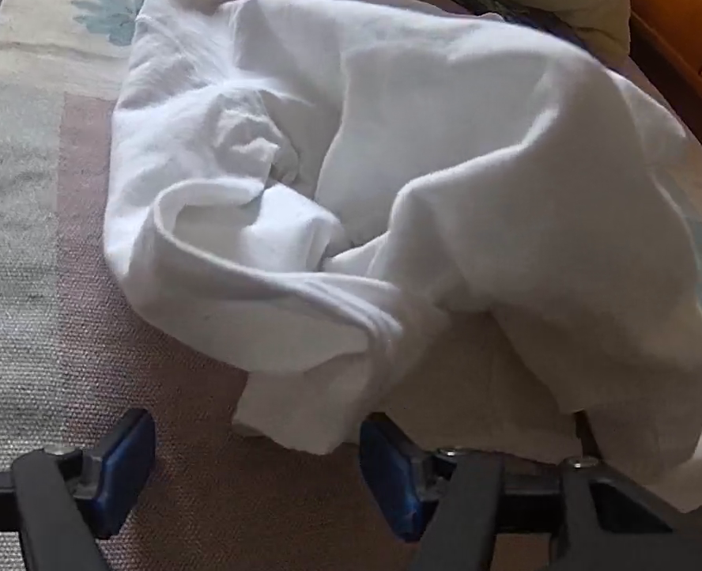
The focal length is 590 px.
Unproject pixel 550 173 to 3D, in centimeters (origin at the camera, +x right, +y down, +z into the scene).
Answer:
(4.3, -2.3, 11.8)

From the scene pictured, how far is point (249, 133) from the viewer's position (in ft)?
0.640

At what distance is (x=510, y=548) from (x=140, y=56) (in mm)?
241

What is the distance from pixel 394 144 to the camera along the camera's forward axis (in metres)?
0.167

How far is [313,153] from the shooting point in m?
0.195

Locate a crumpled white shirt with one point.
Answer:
(390,193)

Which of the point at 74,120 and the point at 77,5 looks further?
the point at 77,5

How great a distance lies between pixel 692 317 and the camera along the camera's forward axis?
0.451 ft

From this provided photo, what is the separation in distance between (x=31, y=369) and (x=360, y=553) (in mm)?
108

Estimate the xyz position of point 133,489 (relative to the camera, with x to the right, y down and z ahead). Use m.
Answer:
(-0.044, 0.042, 0.111)

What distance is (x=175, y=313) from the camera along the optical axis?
0.132 meters

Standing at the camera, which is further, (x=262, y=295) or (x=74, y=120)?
(x=74, y=120)

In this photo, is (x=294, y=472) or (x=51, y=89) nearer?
(x=294, y=472)

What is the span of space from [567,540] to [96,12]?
1.022 ft

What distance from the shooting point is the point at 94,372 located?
0.154 meters

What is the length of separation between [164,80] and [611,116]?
17.3cm

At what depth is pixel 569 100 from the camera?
0.110 m

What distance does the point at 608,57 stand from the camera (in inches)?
27.34
